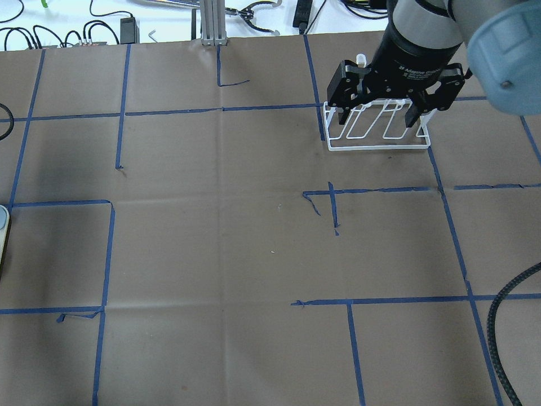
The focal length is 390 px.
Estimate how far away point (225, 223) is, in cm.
86.1
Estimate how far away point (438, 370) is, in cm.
71.8
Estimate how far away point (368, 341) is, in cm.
74.2
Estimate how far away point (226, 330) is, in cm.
76.7
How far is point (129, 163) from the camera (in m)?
0.937
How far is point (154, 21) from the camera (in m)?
1.231
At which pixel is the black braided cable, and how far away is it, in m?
(533, 269), 0.339 m
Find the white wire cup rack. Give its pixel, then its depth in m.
(377, 125), 0.935 m
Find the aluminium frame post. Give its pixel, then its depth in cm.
(213, 31), 102.9 cm
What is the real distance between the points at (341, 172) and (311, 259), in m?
0.222
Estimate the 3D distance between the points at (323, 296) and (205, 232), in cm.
27.5
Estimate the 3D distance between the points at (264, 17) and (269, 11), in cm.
2.9
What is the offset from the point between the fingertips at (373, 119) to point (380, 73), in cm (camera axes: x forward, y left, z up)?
-11.3, 3.9, 2.8
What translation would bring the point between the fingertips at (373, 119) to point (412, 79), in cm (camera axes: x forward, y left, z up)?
-13.4, 1.3, 1.4
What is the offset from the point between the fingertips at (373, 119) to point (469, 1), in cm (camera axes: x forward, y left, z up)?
-28.0, 4.7, 2.4
